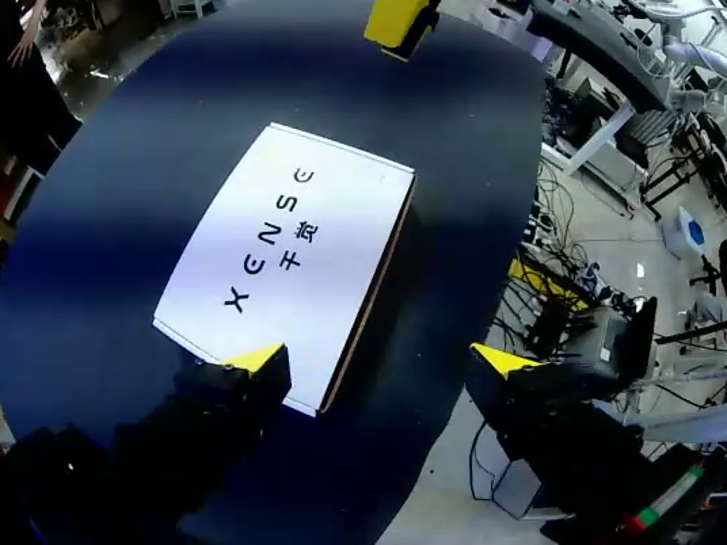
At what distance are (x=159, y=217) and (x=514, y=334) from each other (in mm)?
1036

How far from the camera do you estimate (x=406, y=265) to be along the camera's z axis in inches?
9.47

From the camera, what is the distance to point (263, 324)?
0.18 metres

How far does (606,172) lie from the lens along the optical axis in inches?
44.99

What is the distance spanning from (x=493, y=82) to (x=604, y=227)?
57.39 inches

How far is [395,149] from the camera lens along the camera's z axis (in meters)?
0.27

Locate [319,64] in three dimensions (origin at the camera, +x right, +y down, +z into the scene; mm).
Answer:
(-64, -276, 307)

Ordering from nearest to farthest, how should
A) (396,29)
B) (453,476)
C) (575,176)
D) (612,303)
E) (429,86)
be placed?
1. (396,29)
2. (429,86)
3. (453,476)
4. (612,303)
5. (575,176)

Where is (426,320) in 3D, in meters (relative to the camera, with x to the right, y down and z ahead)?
(0.051, 0.040, 0.229)

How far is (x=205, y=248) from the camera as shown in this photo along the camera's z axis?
7.39 inches

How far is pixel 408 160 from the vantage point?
0.882 feet

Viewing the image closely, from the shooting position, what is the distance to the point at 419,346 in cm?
22.3

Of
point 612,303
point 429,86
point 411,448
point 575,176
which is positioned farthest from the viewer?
point 575,176

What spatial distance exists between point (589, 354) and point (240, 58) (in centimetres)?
117.7

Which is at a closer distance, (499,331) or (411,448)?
(411,448)

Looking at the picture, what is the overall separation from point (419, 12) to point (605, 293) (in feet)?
4.85

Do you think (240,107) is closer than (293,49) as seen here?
Yes

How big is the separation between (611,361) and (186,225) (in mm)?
1129

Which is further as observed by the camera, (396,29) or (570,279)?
(570,279)

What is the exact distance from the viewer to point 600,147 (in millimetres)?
1031

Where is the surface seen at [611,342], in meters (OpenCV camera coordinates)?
(0.815, 0.262, 0.671)

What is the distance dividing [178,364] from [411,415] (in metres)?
0.20

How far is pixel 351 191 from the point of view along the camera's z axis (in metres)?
0.21
